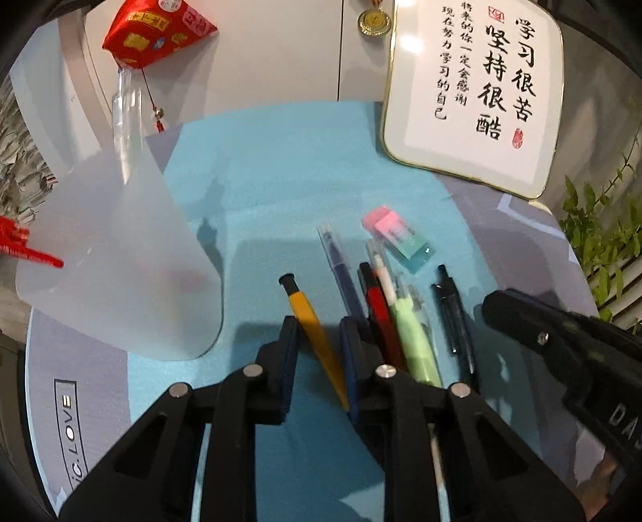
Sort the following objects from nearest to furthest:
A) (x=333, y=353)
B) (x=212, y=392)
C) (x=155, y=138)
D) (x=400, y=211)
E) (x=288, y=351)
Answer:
(x=212, y=392)
(x=288, y=351)
(x=333, y=353)
(x=400, y=211)
(x=155, y=138)

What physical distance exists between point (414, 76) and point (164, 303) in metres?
0.23

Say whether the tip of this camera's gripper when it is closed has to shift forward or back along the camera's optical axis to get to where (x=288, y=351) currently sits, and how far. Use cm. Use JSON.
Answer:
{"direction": "back", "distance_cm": 3.6}

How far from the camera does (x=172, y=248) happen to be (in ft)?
0.27

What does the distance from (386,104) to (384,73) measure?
346 mm

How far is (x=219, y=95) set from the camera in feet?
1.26

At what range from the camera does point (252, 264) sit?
0.14m

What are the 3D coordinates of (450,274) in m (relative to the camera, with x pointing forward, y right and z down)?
(0.144, 0.083, 0.008)

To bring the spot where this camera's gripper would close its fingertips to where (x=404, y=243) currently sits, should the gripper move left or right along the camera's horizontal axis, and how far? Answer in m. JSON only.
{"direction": "right", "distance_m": 0.050}

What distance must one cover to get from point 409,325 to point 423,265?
51 millimetres

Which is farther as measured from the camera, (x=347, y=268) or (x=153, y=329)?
(x=347, y=268)

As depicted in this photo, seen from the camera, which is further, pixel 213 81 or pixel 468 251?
pixel 213 81

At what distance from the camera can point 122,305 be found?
6.0cm

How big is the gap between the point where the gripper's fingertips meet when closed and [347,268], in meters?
0.04

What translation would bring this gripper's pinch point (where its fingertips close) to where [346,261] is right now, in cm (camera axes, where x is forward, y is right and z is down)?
(1.6, 1.5, -3.5)

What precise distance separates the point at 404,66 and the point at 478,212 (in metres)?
0.14

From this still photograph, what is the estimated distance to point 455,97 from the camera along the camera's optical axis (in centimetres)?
15.1

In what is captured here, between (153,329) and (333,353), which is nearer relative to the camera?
(153,329)

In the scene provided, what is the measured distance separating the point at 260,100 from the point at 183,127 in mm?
243

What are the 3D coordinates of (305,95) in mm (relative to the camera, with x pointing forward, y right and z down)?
(423, -35, -343)

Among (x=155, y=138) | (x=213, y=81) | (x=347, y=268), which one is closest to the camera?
(x=347, y=268)

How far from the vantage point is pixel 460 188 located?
0.609 ft

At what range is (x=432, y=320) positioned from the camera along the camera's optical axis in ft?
0.42

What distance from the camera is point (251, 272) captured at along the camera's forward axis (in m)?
0.14

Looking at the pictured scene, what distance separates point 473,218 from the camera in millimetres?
169

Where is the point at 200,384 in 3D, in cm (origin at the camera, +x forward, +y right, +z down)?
(10.8, -6.5, 6.5)

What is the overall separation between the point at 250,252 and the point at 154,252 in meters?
0.08
